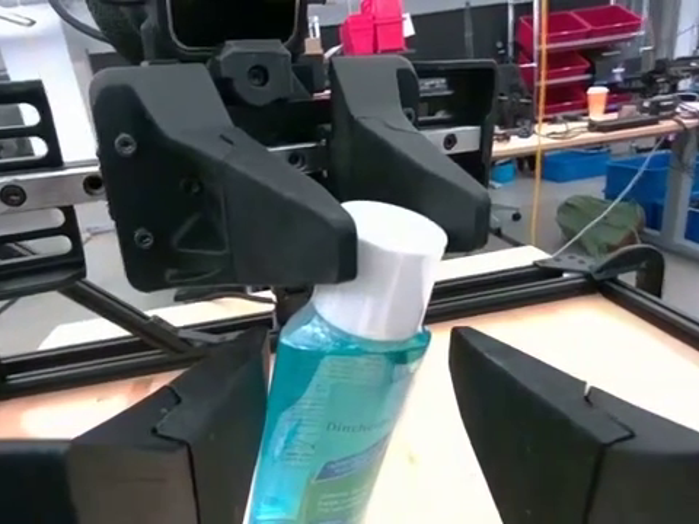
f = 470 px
Question: Quick one: depth of the spot at pixel (568, 184), in centimeters?
Answer: 361.8 cm

Question: Find the distance between the teal tube at (334, 422) and the camera. Report lengths in centimeters.
Answer: 9.6 cm

Question: depth from camera for the spot at pixel (61, 382)
Report lengths in centimeters.
Answer: 49.8 cm

